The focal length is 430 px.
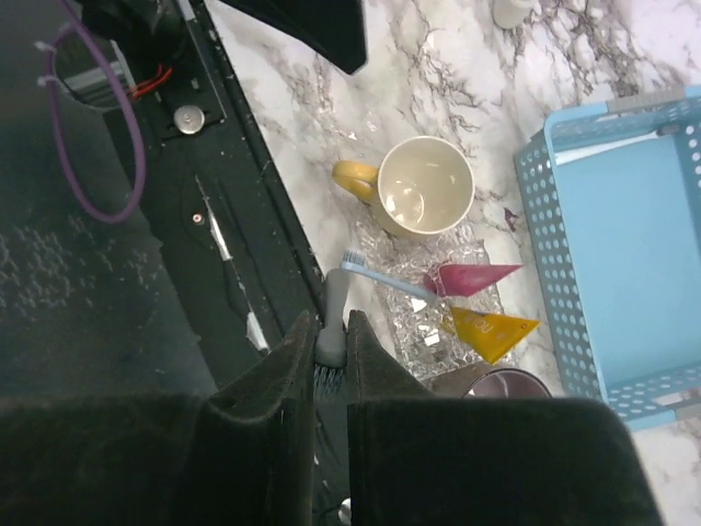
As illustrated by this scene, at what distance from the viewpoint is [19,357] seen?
16.29 inches

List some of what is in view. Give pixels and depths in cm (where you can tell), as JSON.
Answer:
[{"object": "pink tube", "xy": [477, 277], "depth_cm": 31.8}, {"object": "clear glass tray", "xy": [422, 318]}, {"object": "yellow tube", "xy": [493, 329], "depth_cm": 33.2}, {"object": "grey toothbrush", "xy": [332, 295]}, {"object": "pale blue toothbrush", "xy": [383, 276], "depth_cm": 34.3}]

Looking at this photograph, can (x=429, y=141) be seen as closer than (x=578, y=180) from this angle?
Yes

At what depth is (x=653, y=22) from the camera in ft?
1.587

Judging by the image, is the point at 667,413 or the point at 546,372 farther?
the point at 546,372

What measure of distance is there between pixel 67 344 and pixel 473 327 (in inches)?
15.23

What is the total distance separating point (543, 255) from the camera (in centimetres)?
43.8

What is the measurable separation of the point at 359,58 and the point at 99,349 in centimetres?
38.6

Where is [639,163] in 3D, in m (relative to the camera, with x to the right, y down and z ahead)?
(0.318, -0.114, 0.474)

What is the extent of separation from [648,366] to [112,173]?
0.603m

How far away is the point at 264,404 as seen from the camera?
7.4 cm

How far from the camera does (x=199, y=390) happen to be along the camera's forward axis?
428 millimetres

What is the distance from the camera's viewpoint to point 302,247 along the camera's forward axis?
446 millimetres

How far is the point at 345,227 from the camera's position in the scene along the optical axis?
447mm

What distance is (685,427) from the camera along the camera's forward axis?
1.550ft

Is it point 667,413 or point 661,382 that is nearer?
point 667,413

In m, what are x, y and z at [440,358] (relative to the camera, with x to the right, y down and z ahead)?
(0.081, 0.086, 0.400)

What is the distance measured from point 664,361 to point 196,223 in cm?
52.3
